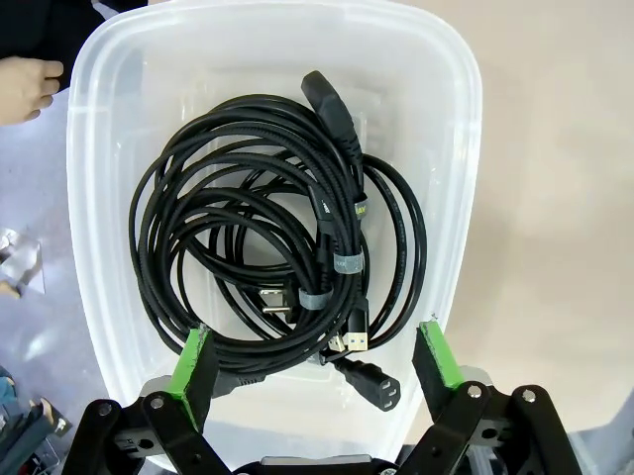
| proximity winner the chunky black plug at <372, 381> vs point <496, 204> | the chunky black plug at <372, 381> |
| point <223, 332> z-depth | 314 millimetres |
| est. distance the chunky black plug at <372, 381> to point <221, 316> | 159 millimetres |
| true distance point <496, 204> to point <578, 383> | 262 millimetres |
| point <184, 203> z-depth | 214 millimetres |
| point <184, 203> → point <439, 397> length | 181 millimetres |
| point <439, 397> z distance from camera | 105 millimetres |
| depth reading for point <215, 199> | 216 millimetres |
